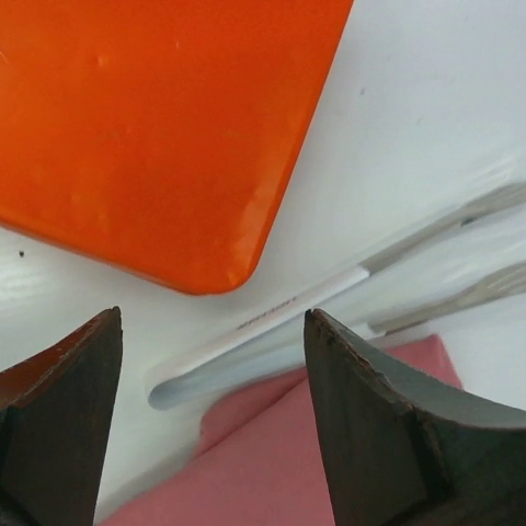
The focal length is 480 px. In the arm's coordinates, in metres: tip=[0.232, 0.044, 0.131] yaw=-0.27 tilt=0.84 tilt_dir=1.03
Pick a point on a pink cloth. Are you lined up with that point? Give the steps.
Pink cloth: at (249, 482)
Going straight down, the gripper lands at: (175, 293)
Error right in the picture ≈ 0.049 m
Error up in the picture ≈ -0.113 m
Picture right, in the arm's axes = (cos(yaw), sin(yaw)) = (cos(-0.27), sin(-0.27)) = (0.964, -0.267)
Picture up, in the arm's axes = (-sin(yaw), cos(yaw)) = (0.267, 0.964)
Move = error right × picture right + error up × picture up = 0.049 × (0.964, -0.267) + (-0.113) × (0.267, 0.964) = (0.017, -0.122) m
Target = tip + move = (0.232, 0.044) + (0.017, -0.122) = (0.249, -0.078) m
Distance to move = √(0.017² + (-0.122)²) = 0.123 m
Lined up (within 0.02 m)? 0.123 ≥ 0.02, so no
